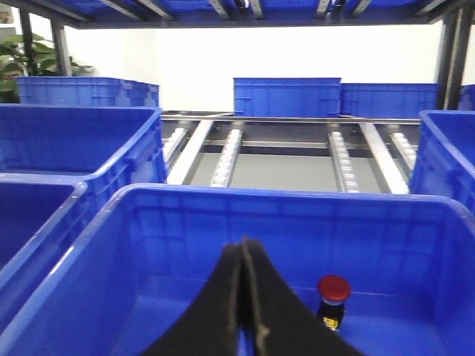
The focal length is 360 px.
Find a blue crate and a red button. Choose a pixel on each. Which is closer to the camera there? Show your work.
Blue crate: pixel (260, 96), depth ≈ 149.6 cm
Red button: pixel (334, 288), depth ≈ 43.8 cm
Comparison: 43.8 < 149.6
Answer: red button
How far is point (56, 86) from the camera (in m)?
1.589
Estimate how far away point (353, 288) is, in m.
0.523
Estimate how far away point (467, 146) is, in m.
0.745
